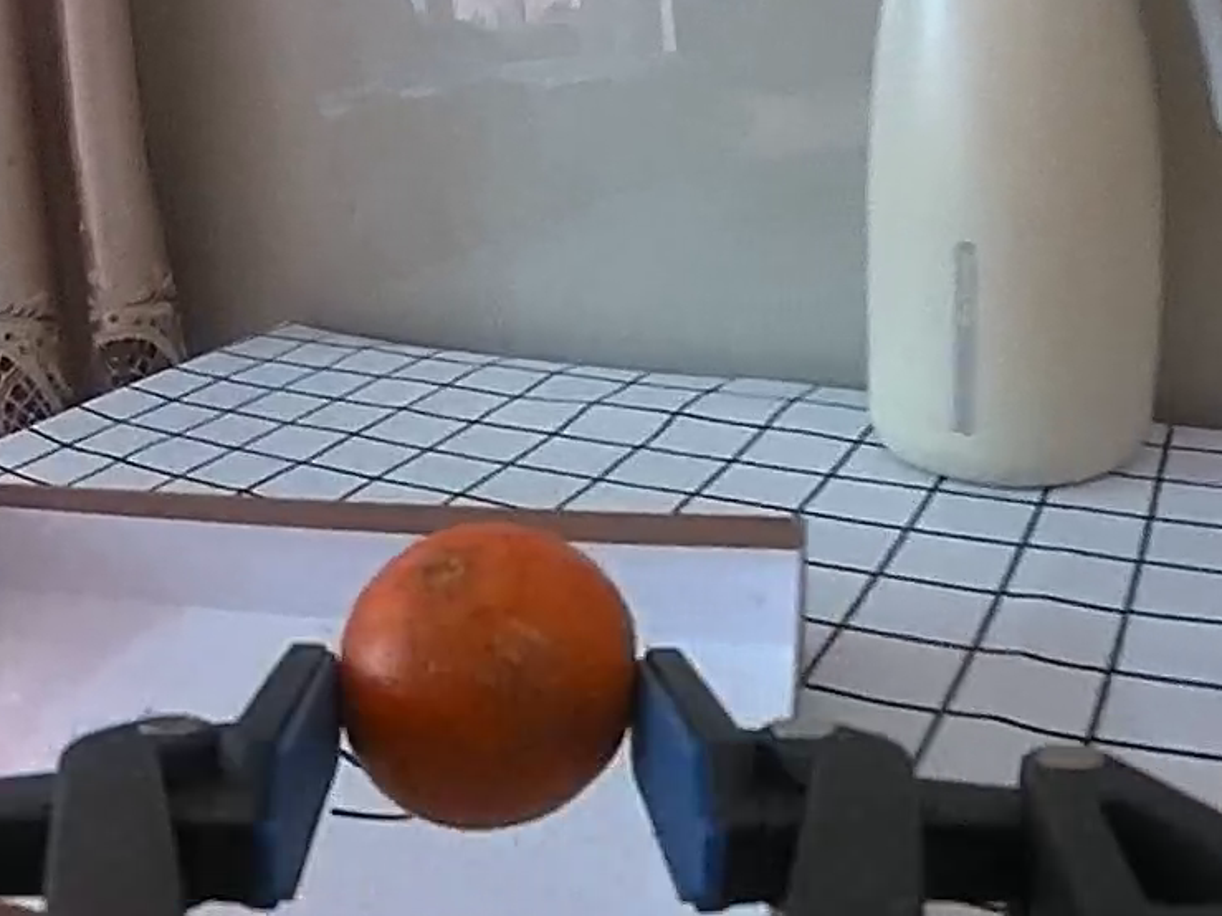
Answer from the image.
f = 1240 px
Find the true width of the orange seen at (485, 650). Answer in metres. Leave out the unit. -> 0.032
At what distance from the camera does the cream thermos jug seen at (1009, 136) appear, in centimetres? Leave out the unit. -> 45.2
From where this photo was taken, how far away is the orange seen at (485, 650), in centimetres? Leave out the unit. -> 13.0
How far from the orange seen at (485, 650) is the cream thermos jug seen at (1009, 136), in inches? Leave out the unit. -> 15.9
